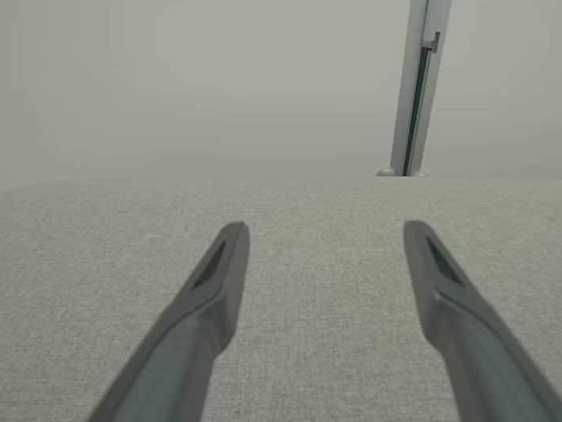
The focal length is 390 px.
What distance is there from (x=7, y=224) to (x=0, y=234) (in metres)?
0.019

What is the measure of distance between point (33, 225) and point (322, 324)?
292 mm

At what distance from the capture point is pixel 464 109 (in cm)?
70.5

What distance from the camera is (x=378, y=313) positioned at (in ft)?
0.823

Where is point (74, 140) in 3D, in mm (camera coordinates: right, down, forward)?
(-396, -138, 807)

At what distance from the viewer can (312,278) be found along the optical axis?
0.286 m

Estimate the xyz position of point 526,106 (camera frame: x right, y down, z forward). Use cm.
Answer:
(46.9, -20.1, 68.8)

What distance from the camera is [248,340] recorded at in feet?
0.790

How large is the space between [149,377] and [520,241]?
13.21 inches

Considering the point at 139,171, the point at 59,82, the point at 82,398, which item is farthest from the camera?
the point at 139,171

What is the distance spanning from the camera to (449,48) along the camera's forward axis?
25.76 inches

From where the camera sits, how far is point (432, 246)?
8.9 cm

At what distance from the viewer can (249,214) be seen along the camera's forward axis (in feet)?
1.239

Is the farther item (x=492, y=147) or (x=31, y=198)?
(x=492, y=147)

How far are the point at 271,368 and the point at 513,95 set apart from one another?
70.6cm

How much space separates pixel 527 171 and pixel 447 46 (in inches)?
12.63

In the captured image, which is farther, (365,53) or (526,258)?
(365,53)

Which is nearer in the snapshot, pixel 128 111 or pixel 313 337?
pixel 313 337

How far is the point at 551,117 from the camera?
0.693 metres

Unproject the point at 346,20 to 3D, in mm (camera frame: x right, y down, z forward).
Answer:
(112, -329, 659)

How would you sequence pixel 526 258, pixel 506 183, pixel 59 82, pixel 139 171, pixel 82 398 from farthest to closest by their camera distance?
pixel 139 171 > pixel 59 82 > pixel 506 183 > pixel 526 258 > pixel 82 398

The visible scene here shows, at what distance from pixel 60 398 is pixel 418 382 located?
191 mm

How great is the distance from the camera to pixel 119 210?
399 millimetres
